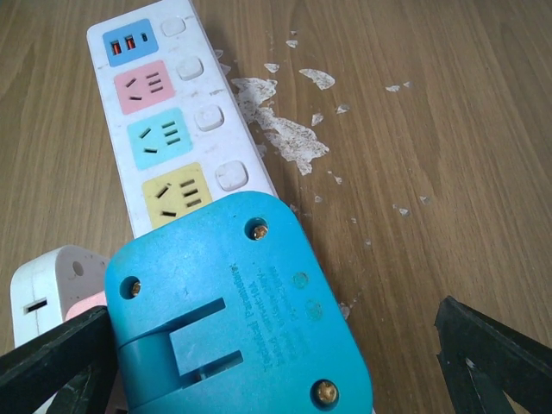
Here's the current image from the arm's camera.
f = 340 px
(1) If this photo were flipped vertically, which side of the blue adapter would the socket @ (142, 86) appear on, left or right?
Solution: Left
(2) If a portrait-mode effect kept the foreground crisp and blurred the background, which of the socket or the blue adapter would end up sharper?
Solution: The blue adapter
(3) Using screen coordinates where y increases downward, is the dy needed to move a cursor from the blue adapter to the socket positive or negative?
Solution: Negative
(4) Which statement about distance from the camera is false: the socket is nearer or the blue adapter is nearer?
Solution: The socket is nearer
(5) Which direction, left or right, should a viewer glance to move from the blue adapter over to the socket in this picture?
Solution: Left
